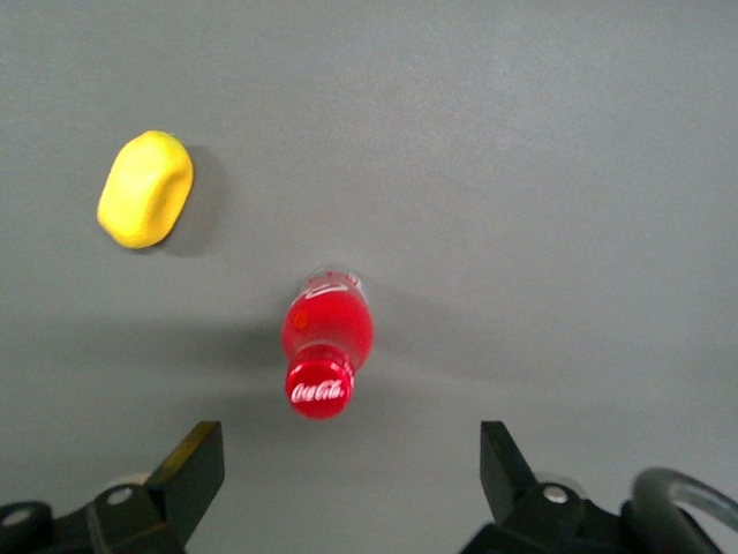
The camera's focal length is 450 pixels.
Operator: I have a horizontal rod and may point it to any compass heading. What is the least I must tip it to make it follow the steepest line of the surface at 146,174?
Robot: 13°
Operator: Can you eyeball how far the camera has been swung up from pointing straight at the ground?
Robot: 10°
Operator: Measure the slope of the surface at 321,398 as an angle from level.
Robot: 4°
